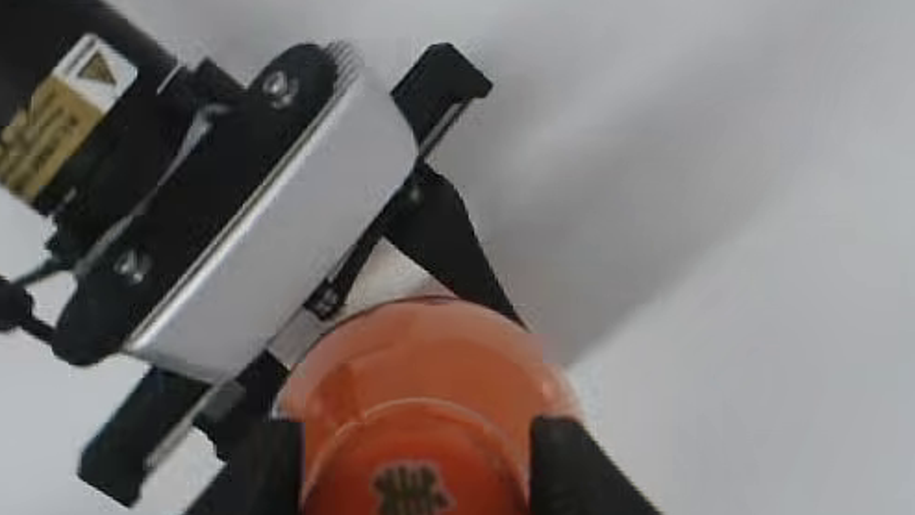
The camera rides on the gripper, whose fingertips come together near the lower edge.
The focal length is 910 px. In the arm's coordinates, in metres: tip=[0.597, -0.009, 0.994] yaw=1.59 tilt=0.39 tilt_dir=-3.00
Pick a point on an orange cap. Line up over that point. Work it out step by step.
Orange cap: pixel (415, 489)
Where the gripper would land: (419, 490)
Error right in the picture ≈ -0.001 m
Error up in the picture ≈ 0.003 m
Picture right, in the arm's axes = (cos(yaw), sin(yaw)) = (cos(1.59), sin(1.59)) = (-0.019, 1.000)
Picture up, in the arm's axes = (-sin(yaw), cos(yaw)) = (-1.000, -0.019)
Move = error right * picture right + error up * picture up = -0.001 * (-0.019, 1.000) + 0.003 * (-1.000, -0.019) = (-0.003, -0.001) m
Target = tip + move = (0.597, -0.009) + (-0.003, -0.001) = (0.594, -0.010) m
Distance to move = sqrt((-0.003)^2 + (-0.001)^2) = 0.003 m
Lined up before moving (within 0.02 m)? 0.003 < 0.02, so yes
